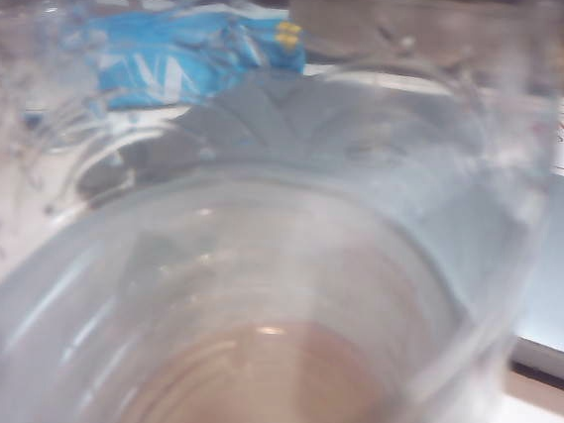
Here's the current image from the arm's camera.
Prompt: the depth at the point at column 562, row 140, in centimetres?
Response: 29.4 cm, roughly.

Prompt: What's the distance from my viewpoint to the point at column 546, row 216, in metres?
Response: Roughly 0.233 m.

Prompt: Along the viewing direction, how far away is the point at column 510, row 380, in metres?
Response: It's roughly 0.183 m from the lens.

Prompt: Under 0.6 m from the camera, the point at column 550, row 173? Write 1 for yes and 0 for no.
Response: 1

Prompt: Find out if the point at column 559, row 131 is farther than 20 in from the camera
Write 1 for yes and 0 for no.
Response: 0

